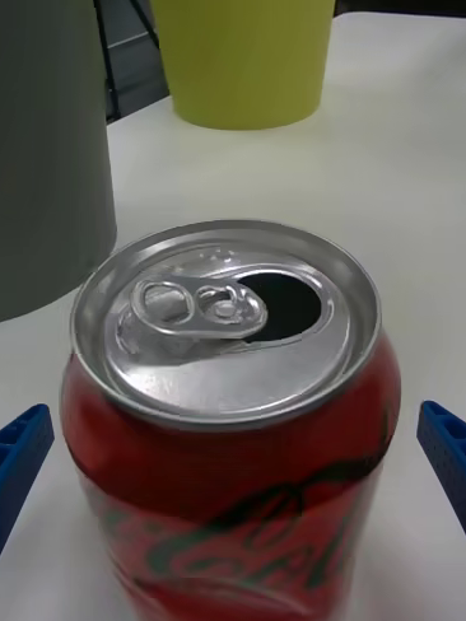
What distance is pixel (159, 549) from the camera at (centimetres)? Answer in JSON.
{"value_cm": 9.2}
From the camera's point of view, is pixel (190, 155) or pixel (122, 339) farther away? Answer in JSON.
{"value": "pixel (190, 155)"}
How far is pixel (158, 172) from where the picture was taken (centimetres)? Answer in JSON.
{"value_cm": 42.6}
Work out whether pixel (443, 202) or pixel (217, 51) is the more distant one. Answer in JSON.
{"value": "pixel (217, 51)"}
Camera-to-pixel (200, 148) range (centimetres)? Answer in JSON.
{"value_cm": 46.0}
